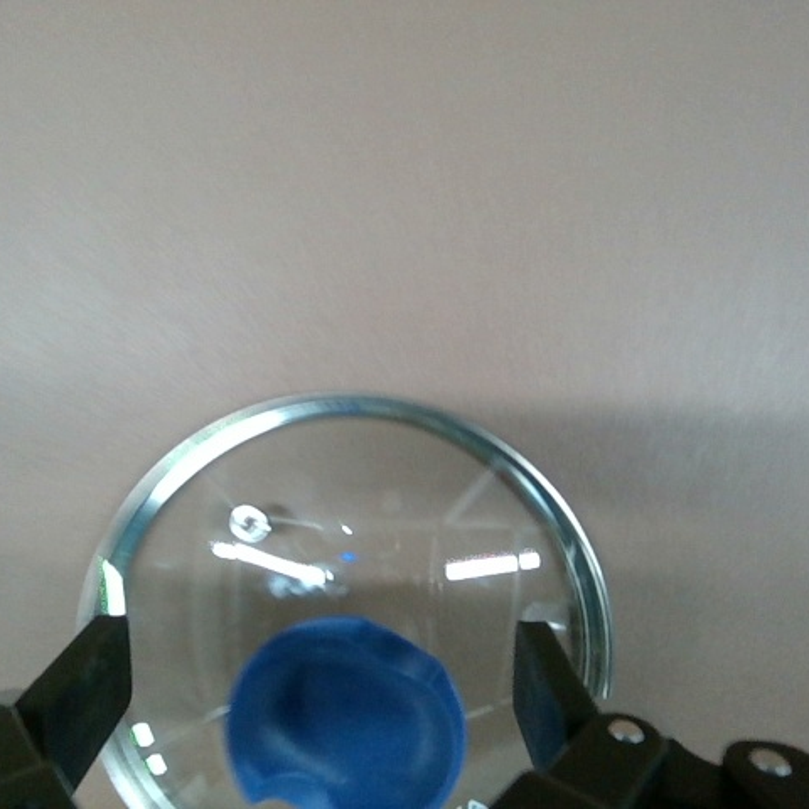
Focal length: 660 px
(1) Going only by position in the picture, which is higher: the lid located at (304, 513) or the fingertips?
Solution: the lid located at (304, 513)
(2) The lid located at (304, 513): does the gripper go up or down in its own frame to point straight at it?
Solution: up
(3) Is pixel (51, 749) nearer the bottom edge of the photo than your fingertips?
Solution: yes
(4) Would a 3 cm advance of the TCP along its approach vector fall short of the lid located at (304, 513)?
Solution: yes
